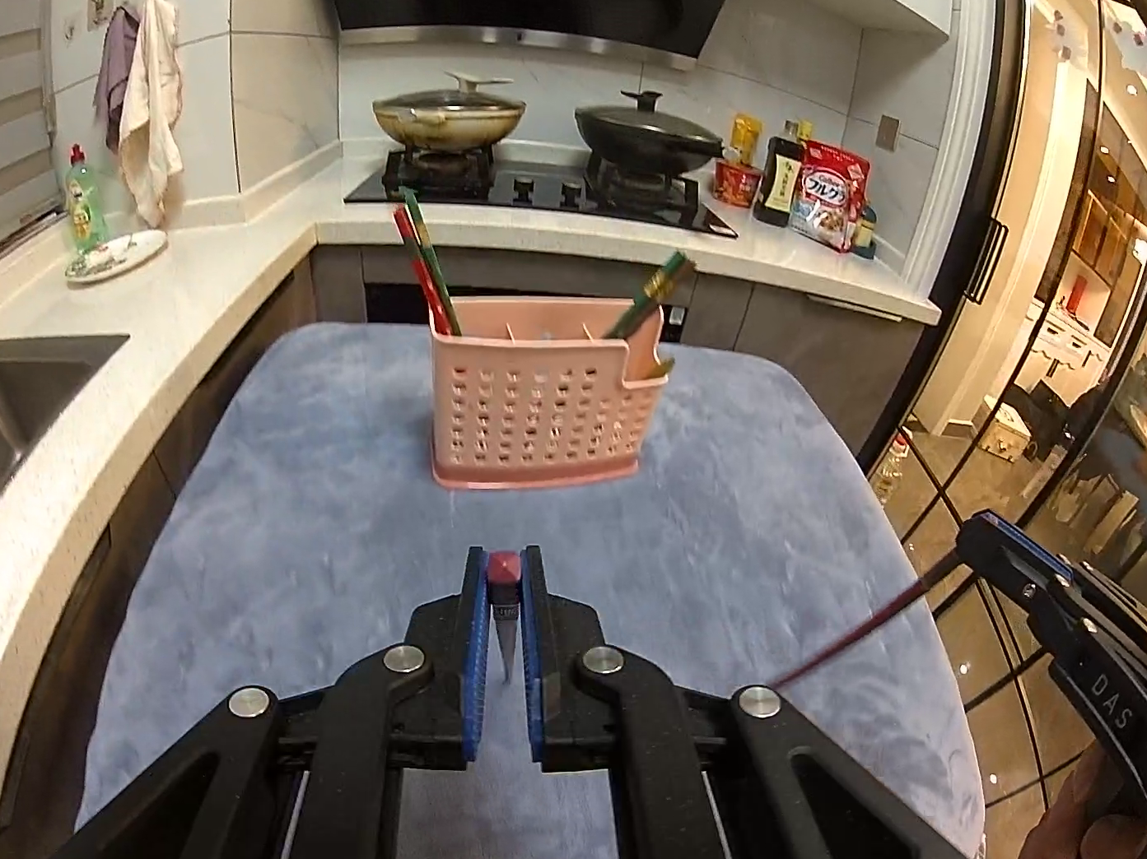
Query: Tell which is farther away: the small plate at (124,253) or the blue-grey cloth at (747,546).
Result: I think the small plate.
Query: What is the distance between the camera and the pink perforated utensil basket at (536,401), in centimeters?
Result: 37.4 centimeters, roughly.
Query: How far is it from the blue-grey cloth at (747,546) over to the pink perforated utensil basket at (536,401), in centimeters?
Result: Just about 22.5 centimeters.
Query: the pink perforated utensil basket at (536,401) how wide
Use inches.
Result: Around 7.1 inches, I'd say.
